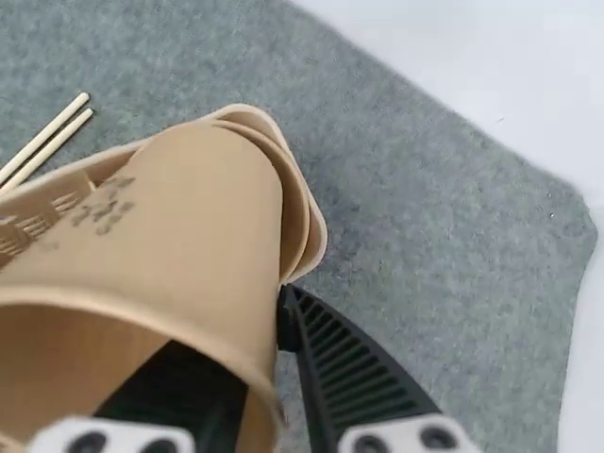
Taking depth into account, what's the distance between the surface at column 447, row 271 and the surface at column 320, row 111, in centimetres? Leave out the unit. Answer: 20.0
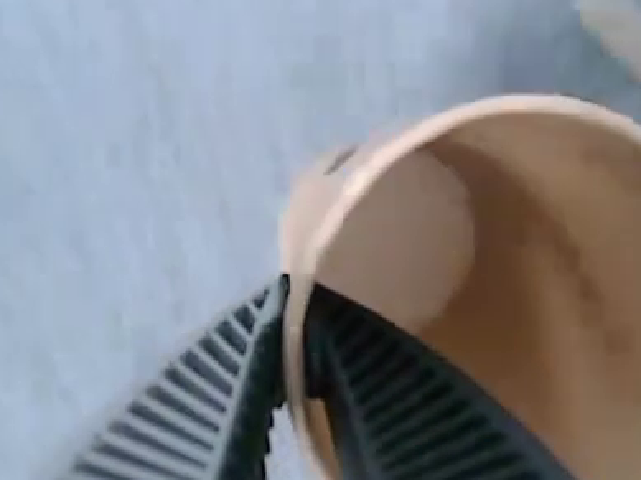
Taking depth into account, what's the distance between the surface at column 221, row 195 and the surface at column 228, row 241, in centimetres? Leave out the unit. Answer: 2.4
